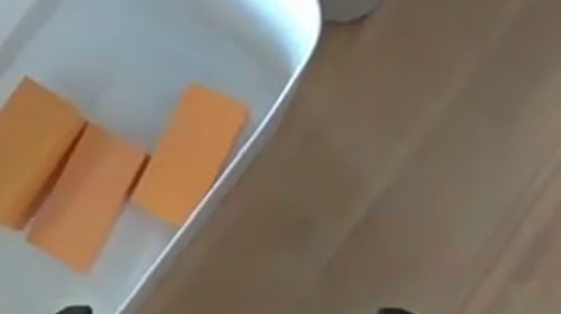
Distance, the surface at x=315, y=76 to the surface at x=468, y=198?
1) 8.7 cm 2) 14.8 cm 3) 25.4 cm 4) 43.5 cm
1

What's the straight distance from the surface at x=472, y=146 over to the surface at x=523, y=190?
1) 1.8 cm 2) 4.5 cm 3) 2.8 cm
3

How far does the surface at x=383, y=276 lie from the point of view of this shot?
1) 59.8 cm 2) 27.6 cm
2

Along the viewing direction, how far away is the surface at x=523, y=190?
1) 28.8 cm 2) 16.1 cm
1

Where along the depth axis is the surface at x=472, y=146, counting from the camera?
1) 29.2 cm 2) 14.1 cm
1

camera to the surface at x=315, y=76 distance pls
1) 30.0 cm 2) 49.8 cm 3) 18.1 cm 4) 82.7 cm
1

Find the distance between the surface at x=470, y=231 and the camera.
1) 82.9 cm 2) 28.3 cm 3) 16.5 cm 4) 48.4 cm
2

